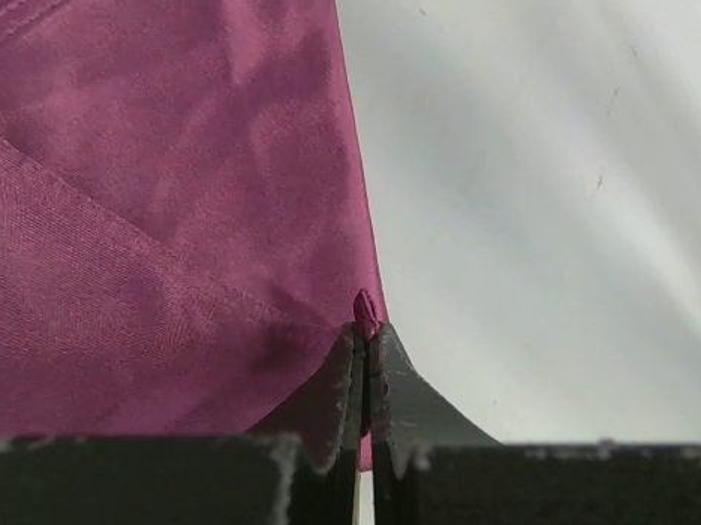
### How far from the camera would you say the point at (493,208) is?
237 mm

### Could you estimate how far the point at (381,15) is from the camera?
219 mm

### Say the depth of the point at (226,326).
156 mm

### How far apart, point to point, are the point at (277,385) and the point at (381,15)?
143 mm

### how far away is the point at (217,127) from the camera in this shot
167 mm

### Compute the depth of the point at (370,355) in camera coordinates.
121 mm

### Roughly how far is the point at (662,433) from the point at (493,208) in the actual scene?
153 mm

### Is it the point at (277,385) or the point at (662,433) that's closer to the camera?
the point at (277,385)

